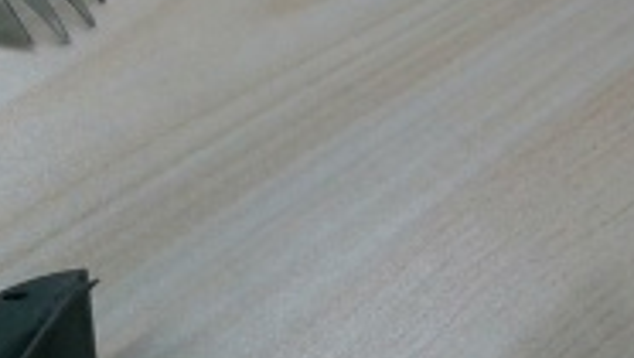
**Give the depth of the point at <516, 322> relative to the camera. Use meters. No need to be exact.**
~0.11 m

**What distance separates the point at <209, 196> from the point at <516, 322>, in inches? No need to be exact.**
~2 in

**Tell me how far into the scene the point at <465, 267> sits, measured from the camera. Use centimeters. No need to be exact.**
~12 cm

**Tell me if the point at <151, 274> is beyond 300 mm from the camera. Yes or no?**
no

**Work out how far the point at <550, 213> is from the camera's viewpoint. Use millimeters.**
~127 mm

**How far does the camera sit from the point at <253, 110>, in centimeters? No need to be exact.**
~14 cm

